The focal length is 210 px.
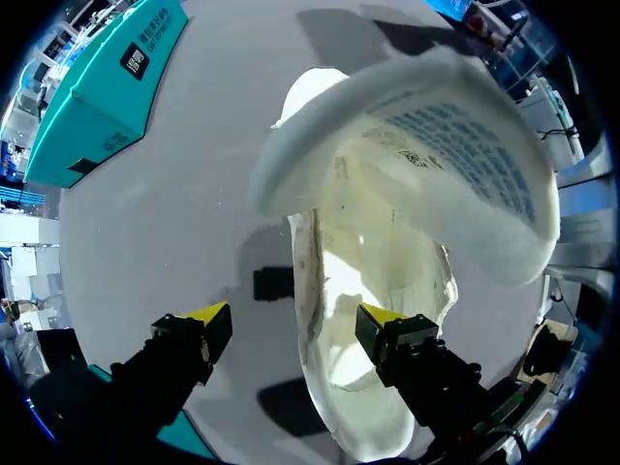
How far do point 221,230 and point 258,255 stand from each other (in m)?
0.043

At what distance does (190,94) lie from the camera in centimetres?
19.4

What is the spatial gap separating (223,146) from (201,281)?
13.8cm

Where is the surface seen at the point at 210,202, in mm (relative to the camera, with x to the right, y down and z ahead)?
(-91, -29, 185)

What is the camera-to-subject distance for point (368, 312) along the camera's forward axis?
0.300 feet

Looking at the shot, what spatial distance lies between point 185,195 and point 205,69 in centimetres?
19.3

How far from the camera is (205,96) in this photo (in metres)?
0.193

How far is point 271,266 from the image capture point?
0.179m

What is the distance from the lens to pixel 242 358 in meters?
0.176

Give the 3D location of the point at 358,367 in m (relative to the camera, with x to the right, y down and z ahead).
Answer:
(0.054, 0.132, 0.163)

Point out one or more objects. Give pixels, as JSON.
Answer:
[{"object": "tongue", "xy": [455, 145]}]

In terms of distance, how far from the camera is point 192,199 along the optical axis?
18.6cm

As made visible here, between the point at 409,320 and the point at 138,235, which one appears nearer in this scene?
the point at 409,320

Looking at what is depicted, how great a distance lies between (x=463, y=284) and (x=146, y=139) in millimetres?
426

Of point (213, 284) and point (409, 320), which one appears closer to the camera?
point (409, 320)

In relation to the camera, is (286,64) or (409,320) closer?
(409,320)

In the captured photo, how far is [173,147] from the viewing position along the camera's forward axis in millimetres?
191

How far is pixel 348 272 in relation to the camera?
0.536 ft
